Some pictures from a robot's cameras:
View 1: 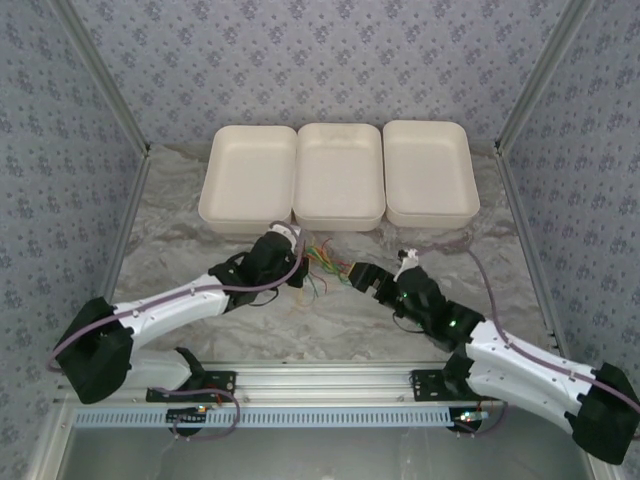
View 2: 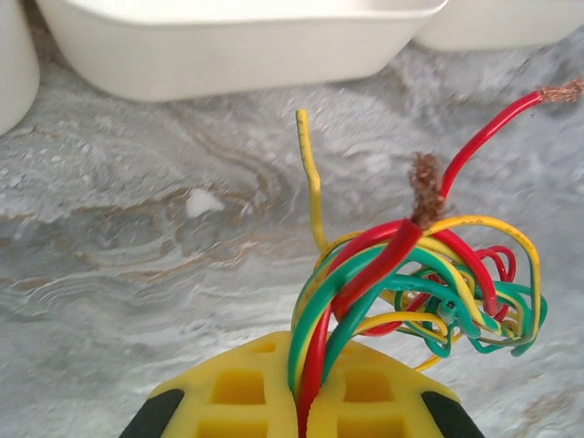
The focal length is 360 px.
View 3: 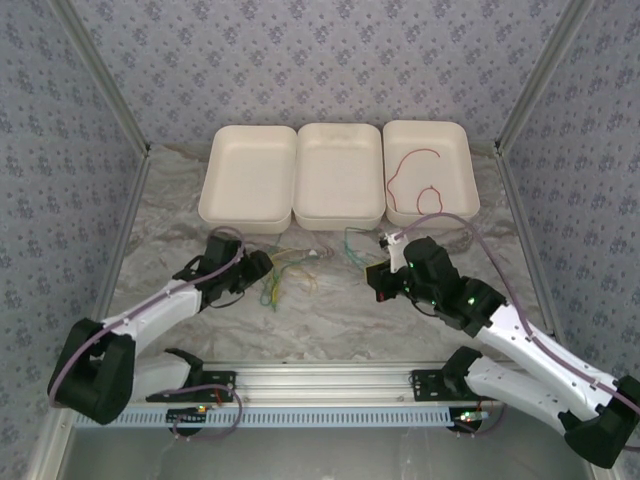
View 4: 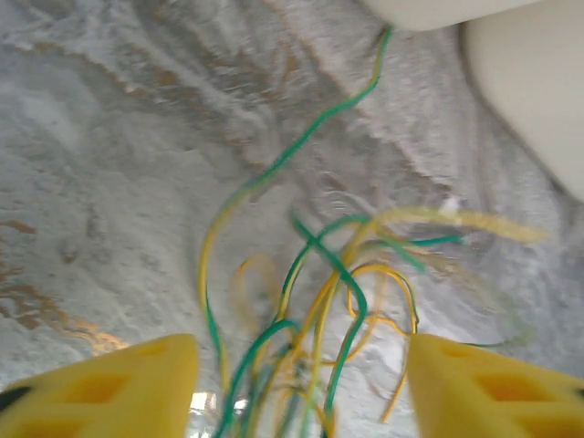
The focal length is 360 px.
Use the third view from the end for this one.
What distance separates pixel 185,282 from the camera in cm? 19.7
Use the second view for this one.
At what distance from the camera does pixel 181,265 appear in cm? 19.9
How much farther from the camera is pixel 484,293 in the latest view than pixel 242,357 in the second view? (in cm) 17.3
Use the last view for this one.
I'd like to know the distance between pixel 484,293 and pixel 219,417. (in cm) 19.7
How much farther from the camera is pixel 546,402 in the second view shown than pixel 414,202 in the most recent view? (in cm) 5.3
